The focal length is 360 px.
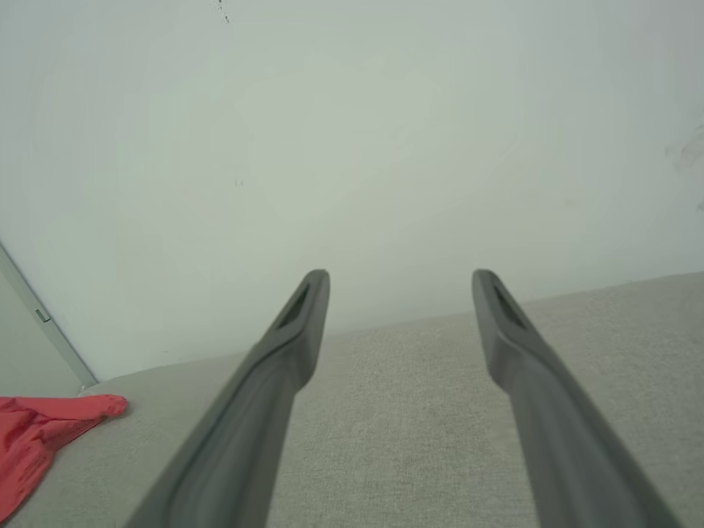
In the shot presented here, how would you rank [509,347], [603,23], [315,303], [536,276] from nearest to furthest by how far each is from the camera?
1. [509,347]
2. [315,303]
3. [603,23]
4. [536,276]

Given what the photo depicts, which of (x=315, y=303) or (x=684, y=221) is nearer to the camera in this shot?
(x=315, y=303)

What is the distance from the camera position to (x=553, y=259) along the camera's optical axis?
57.6 cm

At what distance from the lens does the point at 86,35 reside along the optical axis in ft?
2.122

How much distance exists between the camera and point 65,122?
725mm

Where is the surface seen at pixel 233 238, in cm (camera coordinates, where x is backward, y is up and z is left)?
(-72.7, 5.0, 22.8)

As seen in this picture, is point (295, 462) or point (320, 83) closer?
point (295, 462)

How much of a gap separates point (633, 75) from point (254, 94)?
0.579 meters

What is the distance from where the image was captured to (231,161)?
66.6 centimetres

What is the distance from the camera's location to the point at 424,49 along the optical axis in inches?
20.22

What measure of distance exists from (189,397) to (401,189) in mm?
437

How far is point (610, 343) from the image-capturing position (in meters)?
0.320

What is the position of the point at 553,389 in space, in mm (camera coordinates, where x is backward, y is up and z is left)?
(-66, -24, -39)

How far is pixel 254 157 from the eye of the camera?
65.1cm

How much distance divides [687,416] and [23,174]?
113.6cm

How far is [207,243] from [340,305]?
292 mm

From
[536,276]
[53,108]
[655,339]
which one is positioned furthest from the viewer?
[53,108]

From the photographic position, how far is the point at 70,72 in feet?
2.239

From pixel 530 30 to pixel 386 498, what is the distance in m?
0.587

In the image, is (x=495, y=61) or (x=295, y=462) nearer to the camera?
(x=295, y=462)

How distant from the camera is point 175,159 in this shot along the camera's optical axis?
693 mm

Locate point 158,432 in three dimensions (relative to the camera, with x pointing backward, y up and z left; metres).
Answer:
(-0.448, -0.199, 0.228)

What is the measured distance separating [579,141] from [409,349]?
0.404 m
